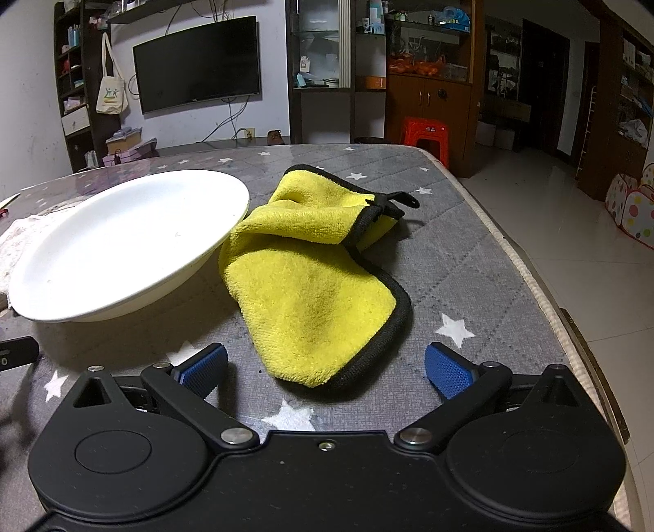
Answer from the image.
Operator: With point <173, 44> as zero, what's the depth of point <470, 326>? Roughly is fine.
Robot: -1.5 m
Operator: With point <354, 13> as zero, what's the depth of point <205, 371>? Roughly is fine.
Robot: -1.2 m
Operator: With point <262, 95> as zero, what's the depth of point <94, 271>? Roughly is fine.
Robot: -1.8 m
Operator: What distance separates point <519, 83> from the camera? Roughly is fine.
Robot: 3.0 m
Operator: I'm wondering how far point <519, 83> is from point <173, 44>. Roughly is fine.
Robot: 4.2 m
